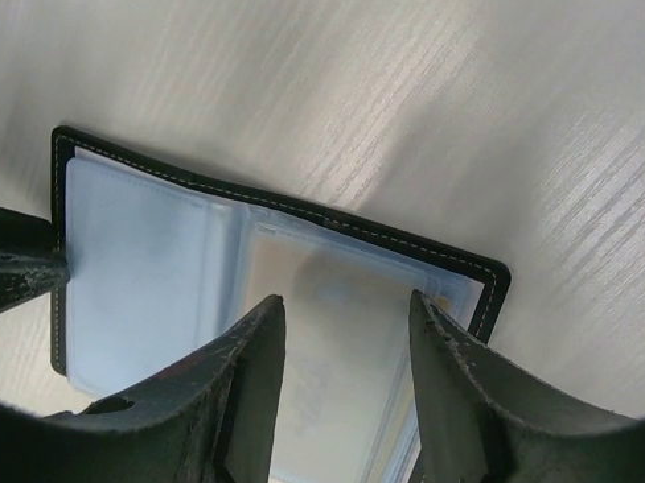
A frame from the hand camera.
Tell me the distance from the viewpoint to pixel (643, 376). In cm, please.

14.2 cm

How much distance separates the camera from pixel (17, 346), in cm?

22.8 cm

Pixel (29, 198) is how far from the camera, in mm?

197 mm

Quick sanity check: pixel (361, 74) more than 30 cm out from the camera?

no

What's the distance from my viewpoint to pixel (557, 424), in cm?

6.2 cm

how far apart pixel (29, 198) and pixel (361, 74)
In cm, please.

13.4 cm

